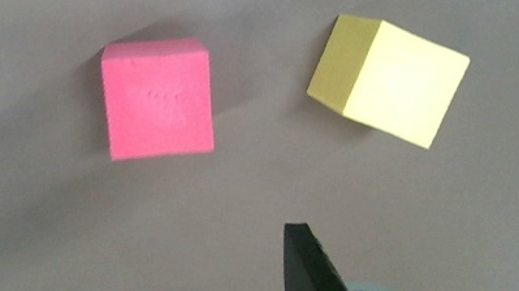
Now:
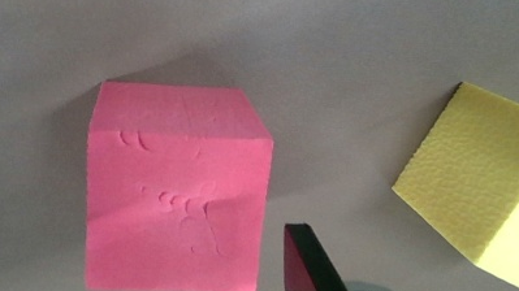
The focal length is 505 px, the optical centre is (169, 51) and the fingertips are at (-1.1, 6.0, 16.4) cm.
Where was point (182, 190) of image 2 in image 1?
[160, 88]
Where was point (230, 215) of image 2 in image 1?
[191, 100]
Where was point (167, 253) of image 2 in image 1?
[157, 129]
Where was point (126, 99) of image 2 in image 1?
[122, 47]
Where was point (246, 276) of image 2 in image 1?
[206, 137]
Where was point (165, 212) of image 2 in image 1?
[153, 103]
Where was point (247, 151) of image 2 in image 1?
[194, 59]
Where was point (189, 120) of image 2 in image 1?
[161, 50]
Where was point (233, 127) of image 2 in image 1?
[186, 49]
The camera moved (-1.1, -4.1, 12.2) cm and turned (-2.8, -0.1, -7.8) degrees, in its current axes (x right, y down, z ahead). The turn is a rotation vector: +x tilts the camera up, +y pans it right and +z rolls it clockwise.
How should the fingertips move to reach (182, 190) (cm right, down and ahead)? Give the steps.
In image 1: (160, 88)
Lens distortion: small
With the camera's turn undone = (160, 88) rotated by (2.8, 0.1, 7.8) degrees = (158, 62)
Shift in y = 62 − 190 = -128 px
Pixels from centre = 62 − 51 = 11 px
Depth = (focal length × move down − pixels from centre × move ahead) / shift = (505 × (-4.1) − 11 × 12.2) / (-128) = (-2070.5 − 134.2) / (-128) = -2204.7 / (-128) = 17.2 cm
Right of the camera = (x − centre x) × depth / focal length = (182 − 169) × 17.2 / 505 = 0.4 cm
Down from the camera = (y − centre y) × depth / focal length = (190 − 51) × 17.2 / 505 = 4.7 cm
Offset = (right, down, depth) − fingertips = (0.4, 4.7, 17.2) − (-1.1, 6.0, 16.4) = (1.5, -1.3, 0.8) cm
Between the fingers? maybe
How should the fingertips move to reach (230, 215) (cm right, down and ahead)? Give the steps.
In image 1: (191, 100)
Lens distortion: small
With the camera's turn undone = (191, 100) rotated by (2.8, 0.1, 7.8) degrees = (187, 78)
Shift in y = 78 − 215 = -137 px
Pixels from centre = 78 − 51 = 27 px
Depth = (focal length × move down − pixels from centre × move ahead) / shift = (505 × (-4.1) − 27 × 12.2) / (-137) = (-2070.5 − 329.4) / (-137) = -2399.9 / (-137) = 17.5 cm
Right of the camera = (x − centre x) × depth / focal length = (230 − 169) × 17.5 / 505 = 2.1 cm
Down from the camera = (y − centre y) × depth / focal length = (215 − 51) × 17.5 / 505 = 5.7 cm
Offset = (right, down, depth) − fingertips = (2.1, 5.7, 17.5) − (-1.1, 6.0, 16.4) = (3.2, -0.3, 1.1) cm
Between the fingers? maybe
